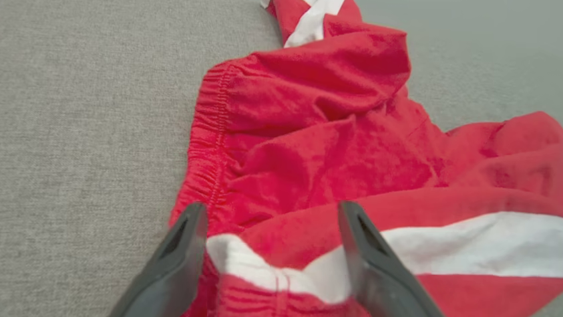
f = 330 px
- What's the depth of the gathered waistband located at <208, 134> in this frame? Answer in a sentence.
- I'd say 16.6 cm.
- How far are point <130, 114> and point <282, 119> from each other? Tell me briefly.
- Estimated: 8.3 cm.
- Please tell me the depth of point <426, 29> as seen from the camera. Tell me briefly.
- Somewhere near 38.8 cm.
- Point <443, 46> and point <130, 114>: which is further from the camera? Answer in a sentence.
- It would be point <443, 46>.
- From the camera, how far is point <340, 160>? Answer in a sentence.
- Point <340, 160> sits about 16.3 cm away.
